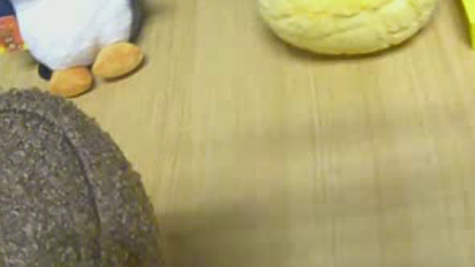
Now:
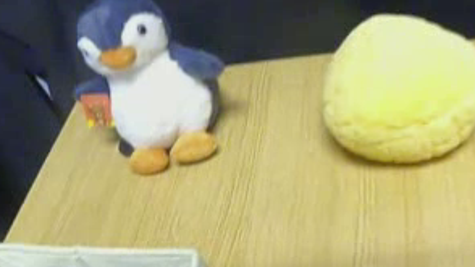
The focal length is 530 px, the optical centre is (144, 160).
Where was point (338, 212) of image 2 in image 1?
[289, 116]
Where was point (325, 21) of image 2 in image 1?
out of view
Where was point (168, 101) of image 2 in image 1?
[81, 12]
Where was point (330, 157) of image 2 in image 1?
[273, 55]
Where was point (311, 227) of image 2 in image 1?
[261, 138]
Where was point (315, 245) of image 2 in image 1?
[270, 158]
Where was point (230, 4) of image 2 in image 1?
out of view
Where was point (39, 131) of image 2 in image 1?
out of view
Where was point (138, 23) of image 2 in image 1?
out of view
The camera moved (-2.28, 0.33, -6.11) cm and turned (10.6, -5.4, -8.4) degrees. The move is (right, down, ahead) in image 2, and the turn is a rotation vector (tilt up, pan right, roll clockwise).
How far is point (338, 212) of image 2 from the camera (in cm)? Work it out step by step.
Same point in image 1: (289, 116)
Lens distortion: too large to triangulate
Estimated depth ≈ 49.0 cm
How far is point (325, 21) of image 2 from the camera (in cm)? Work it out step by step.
Same point in image 1: out of view, so can't triangulate
Estimated depth ≈ 72.8 cm
